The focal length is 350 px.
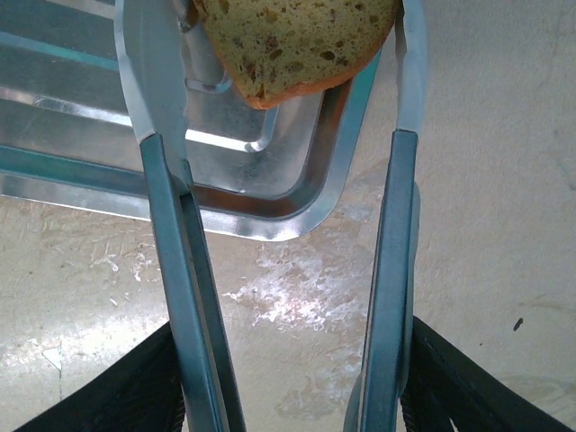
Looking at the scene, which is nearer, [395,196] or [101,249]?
[395,196]

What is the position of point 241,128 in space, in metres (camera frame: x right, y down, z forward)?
(-0.023, -0.042, 0.174)

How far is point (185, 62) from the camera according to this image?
0.534 ft

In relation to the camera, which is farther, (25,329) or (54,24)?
(25,329)

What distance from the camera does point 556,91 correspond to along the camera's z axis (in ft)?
0.638

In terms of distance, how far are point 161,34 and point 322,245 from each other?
0.419 feet

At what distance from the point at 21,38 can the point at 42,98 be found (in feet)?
0.082

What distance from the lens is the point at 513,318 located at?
0.233 meters

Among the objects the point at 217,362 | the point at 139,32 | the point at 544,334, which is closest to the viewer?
the point at 217,362

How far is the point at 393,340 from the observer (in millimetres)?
76

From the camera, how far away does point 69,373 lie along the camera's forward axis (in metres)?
0.195

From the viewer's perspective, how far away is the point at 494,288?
0.735 ft

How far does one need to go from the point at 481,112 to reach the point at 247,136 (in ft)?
0.418

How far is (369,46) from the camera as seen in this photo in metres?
0.140

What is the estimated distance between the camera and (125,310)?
19.0 cm

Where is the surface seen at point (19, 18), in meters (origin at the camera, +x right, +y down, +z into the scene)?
(-0.114, -0.083, 0.148)

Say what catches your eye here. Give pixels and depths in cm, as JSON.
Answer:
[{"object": "tray", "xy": [270, 211], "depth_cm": 18.2}]

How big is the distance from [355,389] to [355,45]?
0.632 feet
